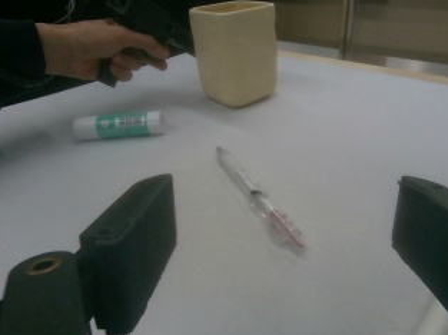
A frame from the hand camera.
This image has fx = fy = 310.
What's the camera depth reading for the pen at pixel (282,225) (cm)? Approximately 22.1 centimeters.
Determine the physical width of the glue stick at pixel (139,123). Give it in cm. Roughly 2.5 centimeters.
Next: overall length of the glue stick at pixel (139,123). Give it in cm. About 10.2 centimeters, I think.
